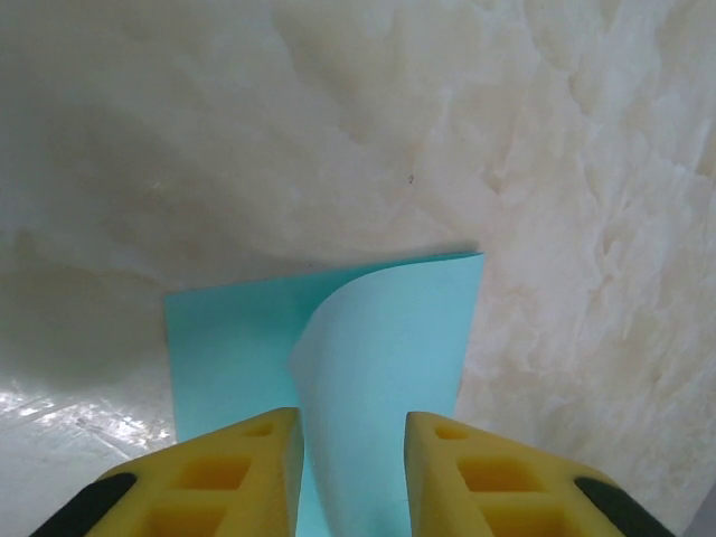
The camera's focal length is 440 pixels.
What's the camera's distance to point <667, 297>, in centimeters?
Roughly 25.0cm.
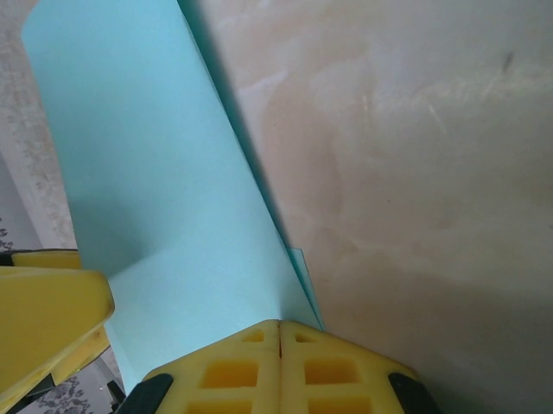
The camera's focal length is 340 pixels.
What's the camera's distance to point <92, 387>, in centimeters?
Roughly 68.4cm.
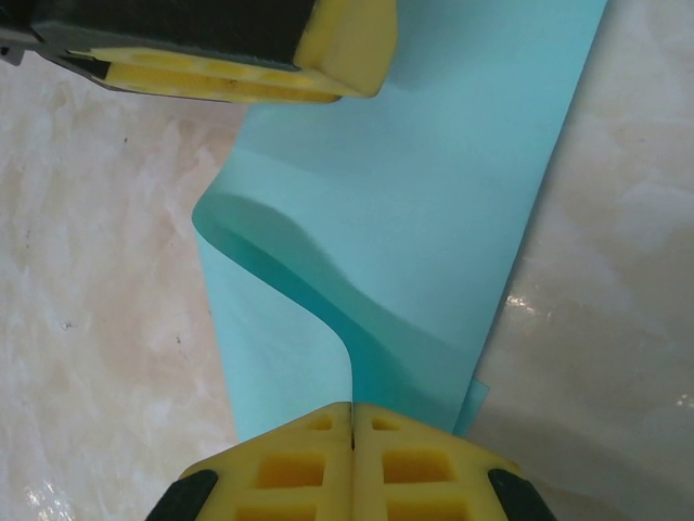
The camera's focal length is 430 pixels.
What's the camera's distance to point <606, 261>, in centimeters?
Roughly 8.9cm.
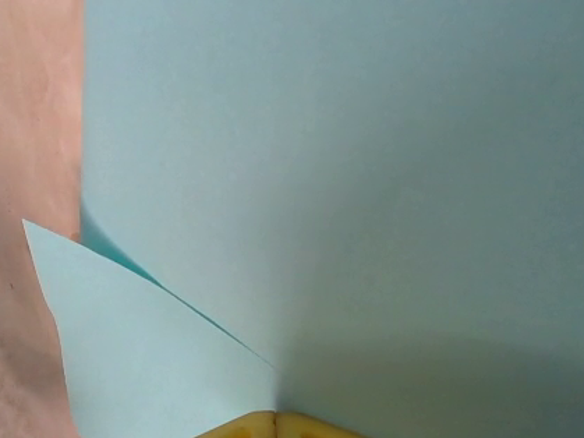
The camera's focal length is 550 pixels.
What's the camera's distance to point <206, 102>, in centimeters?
Roughly 8.0cm.
